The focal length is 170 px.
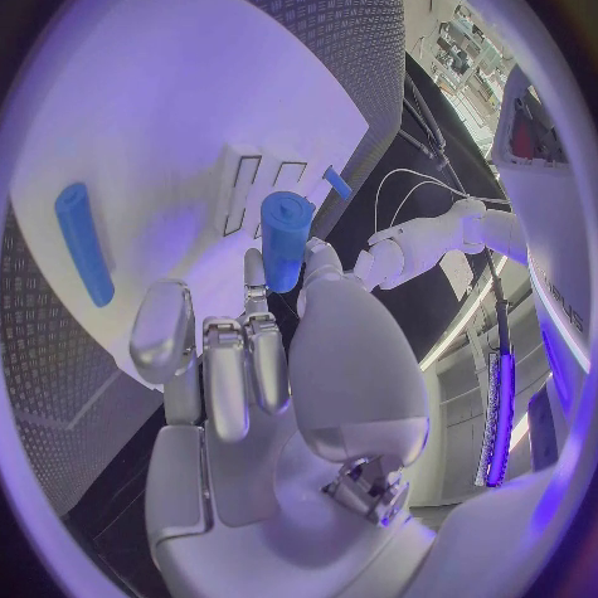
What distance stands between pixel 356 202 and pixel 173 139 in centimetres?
78.8

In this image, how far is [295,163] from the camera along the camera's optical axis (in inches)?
4.63

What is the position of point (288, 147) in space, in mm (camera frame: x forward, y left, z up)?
(124, 8, 104)

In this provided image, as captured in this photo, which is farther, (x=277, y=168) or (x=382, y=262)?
(x=382, y=262)

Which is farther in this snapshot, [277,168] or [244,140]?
[277,168]

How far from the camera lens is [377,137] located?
0.31 metres

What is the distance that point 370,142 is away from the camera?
303 mm

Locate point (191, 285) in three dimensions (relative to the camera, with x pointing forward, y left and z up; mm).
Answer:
(143, 103, 11)

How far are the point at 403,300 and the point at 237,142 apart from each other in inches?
45.40

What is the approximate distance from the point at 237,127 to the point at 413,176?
797 mm

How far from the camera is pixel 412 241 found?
0.33 m

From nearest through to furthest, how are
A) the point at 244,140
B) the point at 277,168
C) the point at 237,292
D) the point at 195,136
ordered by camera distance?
the point at 195,136 → the point at 244,140 → the point at 277,168 → the point at 237,292

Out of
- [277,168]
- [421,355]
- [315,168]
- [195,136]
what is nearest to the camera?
[195,136]

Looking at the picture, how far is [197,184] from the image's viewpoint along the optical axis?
0.265 ft

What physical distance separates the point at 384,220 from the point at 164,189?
79.7cm

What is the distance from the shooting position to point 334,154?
0.672ft

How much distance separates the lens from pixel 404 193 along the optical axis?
1.978 feet

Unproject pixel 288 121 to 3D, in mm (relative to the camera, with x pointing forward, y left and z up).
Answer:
(102, 7, 109)

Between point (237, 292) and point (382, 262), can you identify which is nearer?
point (237, 292)

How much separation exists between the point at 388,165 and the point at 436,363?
11.163 feet

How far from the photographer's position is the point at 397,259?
326mm

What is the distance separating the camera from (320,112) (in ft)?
0.39

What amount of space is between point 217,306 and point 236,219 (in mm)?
146
